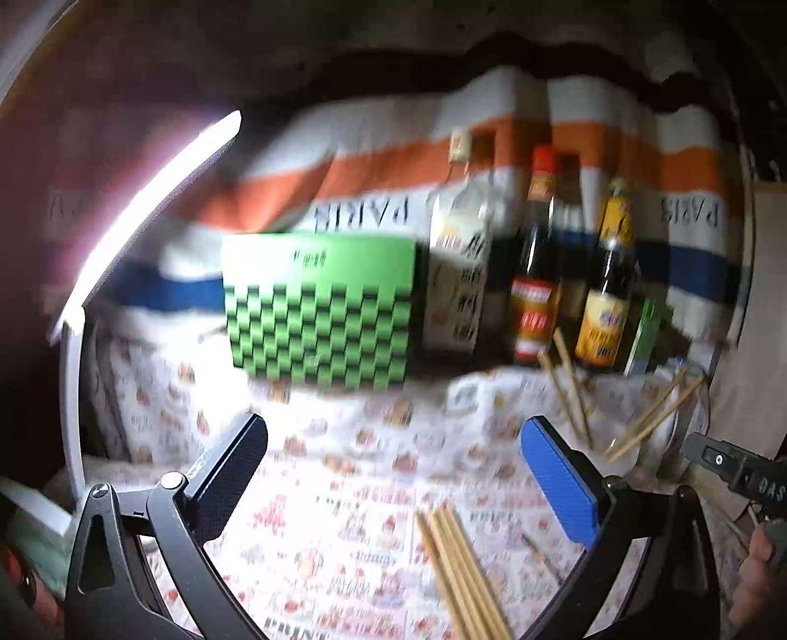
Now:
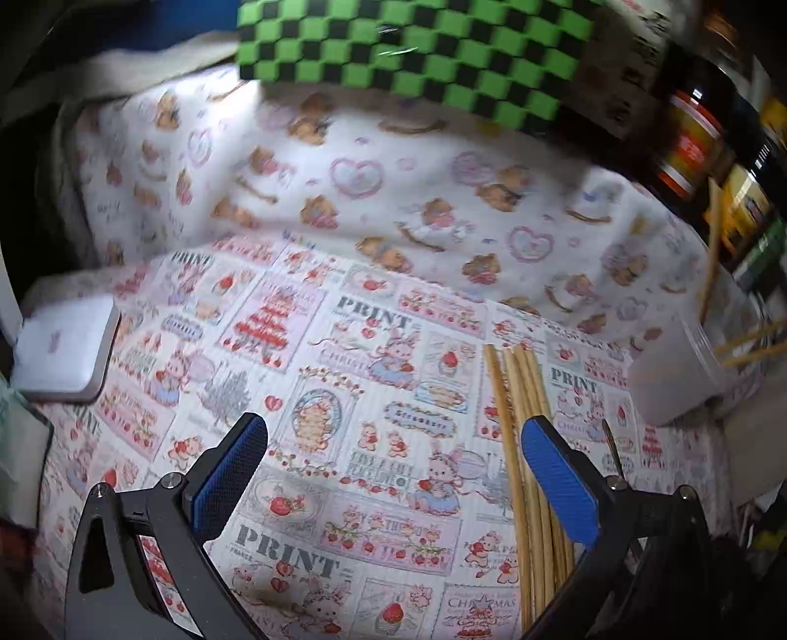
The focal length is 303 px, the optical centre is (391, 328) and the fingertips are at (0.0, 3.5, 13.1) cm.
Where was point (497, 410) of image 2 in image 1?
[425, 547]
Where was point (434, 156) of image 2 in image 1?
[352, 406]
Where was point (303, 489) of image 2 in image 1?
[303, 598]
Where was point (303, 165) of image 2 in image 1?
[280, 417]
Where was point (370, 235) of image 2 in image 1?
[328, 455]
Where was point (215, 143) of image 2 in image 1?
[222, 399]
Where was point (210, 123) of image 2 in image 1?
[218, 387]
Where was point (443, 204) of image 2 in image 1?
[366, 431]
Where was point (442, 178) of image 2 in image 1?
[361, 417]
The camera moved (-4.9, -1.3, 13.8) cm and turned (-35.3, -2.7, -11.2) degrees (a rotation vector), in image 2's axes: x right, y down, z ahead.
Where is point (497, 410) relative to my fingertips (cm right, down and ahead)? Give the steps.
In image 1: (425, 547)
Lens distortion: too large to triangulate
Depth ≈ 18.9 cm
Right of the camera ≈ 7.1 cm
Down from the camera ≈ 5.5 cm
From the fingertips = (right, down, depth) − fingertips = (7.1, 5.5, 18.9) − (0.0, 3.5, 13.1) = (7.1, 2.0, 5.8) cm
Is that point where the fingertips would close? no
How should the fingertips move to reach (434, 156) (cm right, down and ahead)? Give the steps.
In image 1: (352, 406)
Lens distortion: too large to triangulate
Depth ≈ 16.3 cm
Right of the camera ≈ 2.6 cm
Down from the camera ≈ -10.5 cm
From the fingertips = (right, down, depth) − fingertips = (2.6, -10.5, 16.3) − (0.0, 3.5, 13.1) = (2.6, -14.0, 3.2) cm
Is that point where the fingertips would close? no
